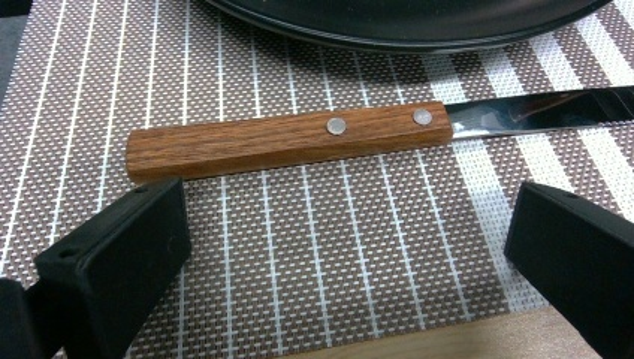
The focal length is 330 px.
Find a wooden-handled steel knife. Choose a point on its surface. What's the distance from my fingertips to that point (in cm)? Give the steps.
Where the fingertips would meet: pixel (344, 201), depth ≈ 11.4 cm
Wooden-handled steel knife: pixel (292, 139), depth ≈ 9.6 cm
Forward = object depth - fingertip depth = 9.6 - 11.4 = -1.8 cm
Right of the fingertips ≈ -1.7 cm
Down from the fingertips ≈ -1.9 cm
Distance = √(forward² + right² + down²) = √((-1.8)² + (-1.7)² + (-1.9)²) = 3.1 cm
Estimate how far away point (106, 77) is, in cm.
12.1
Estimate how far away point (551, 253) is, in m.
0.07
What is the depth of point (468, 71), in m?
0.12
